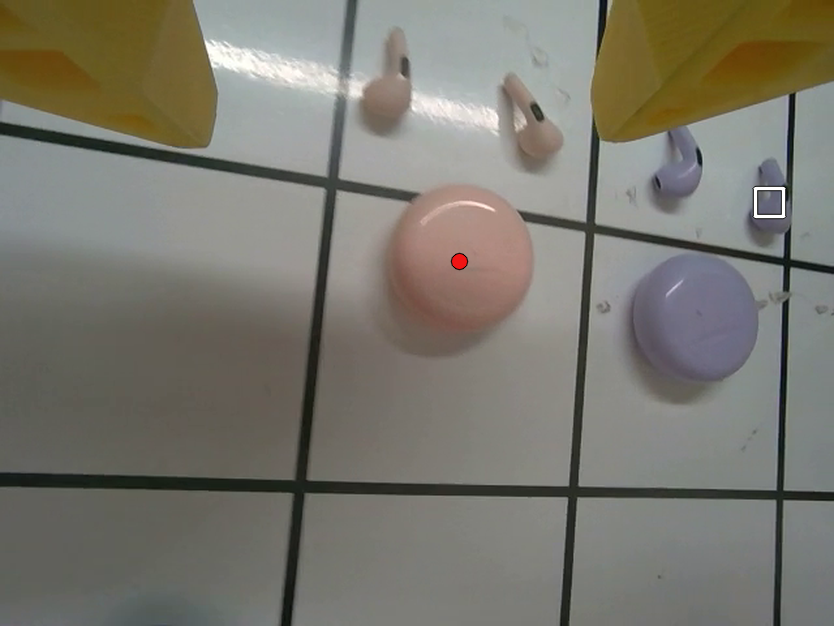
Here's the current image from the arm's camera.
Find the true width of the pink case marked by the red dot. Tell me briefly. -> 1.9 inches
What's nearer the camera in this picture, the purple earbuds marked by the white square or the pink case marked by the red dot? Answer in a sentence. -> Pretty sure it's the pink case.
